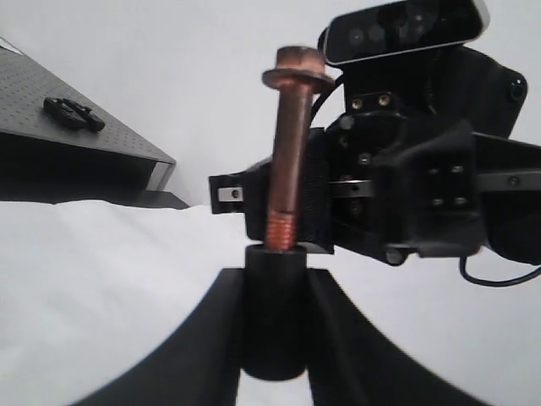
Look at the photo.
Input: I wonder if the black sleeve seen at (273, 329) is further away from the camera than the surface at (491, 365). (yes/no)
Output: no
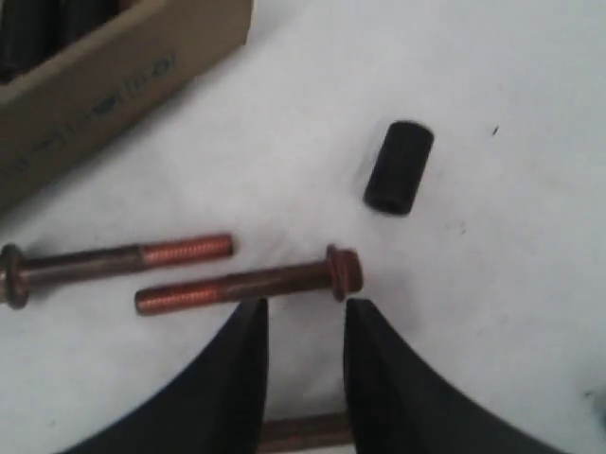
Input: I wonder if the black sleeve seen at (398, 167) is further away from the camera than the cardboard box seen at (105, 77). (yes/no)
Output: yes
